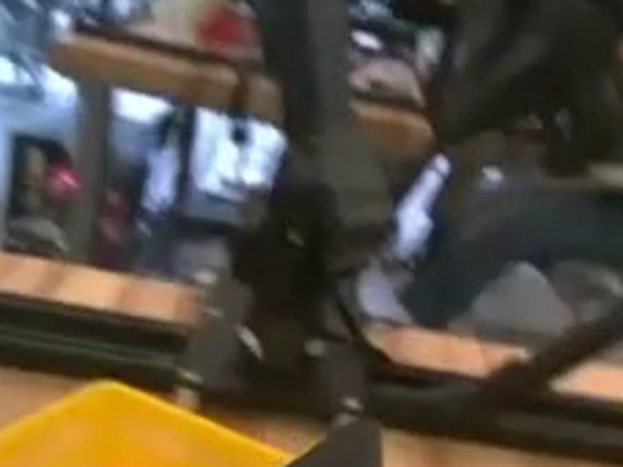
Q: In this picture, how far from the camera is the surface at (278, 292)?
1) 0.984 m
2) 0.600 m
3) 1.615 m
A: 2
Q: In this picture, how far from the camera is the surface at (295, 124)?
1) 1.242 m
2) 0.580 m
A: 2
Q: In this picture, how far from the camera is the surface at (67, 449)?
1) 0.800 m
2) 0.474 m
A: 2
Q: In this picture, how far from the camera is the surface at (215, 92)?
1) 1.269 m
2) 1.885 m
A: 2
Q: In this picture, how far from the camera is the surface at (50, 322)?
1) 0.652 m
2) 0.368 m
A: 1
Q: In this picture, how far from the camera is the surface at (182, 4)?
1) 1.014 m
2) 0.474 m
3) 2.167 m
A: 3
